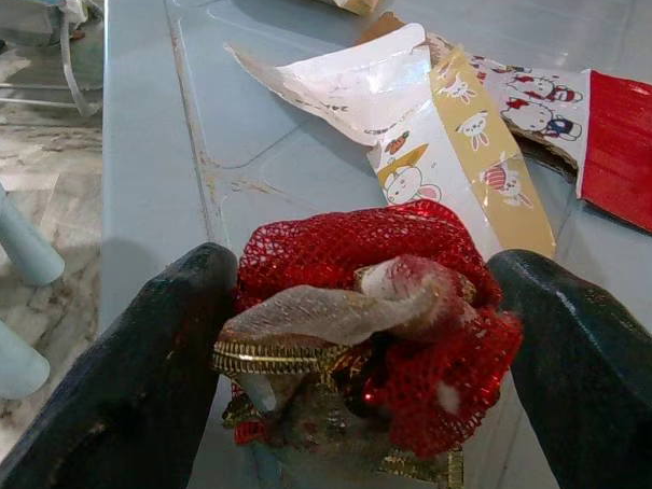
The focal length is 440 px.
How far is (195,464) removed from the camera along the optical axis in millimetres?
91

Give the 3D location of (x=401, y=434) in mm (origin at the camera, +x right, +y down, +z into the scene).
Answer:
(12, 31, 73)

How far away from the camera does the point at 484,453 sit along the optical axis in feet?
0.325

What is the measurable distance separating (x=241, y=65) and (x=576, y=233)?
0.149 metres

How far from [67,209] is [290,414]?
116.6 centimetres

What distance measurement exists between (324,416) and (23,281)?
103.4 centimetres

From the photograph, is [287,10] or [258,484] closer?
[258,484]

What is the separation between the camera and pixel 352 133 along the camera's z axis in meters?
0.162

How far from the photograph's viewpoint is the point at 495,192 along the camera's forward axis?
0.129m

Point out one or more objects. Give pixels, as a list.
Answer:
- red mesh wad (375, 309)

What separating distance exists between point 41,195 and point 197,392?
121.7 cm

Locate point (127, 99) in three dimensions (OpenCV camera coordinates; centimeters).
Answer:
(-7.8, -5.7, 17.0)

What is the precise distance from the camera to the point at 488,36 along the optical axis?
0.286 meters

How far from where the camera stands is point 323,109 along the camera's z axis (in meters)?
0.169

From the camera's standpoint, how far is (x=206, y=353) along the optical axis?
3.00 inches

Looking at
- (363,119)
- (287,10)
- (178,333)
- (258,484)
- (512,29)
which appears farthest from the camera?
(512,29)

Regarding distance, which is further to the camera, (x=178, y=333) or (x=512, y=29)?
(x=512, y=29)

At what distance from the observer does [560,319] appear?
0.070 metres
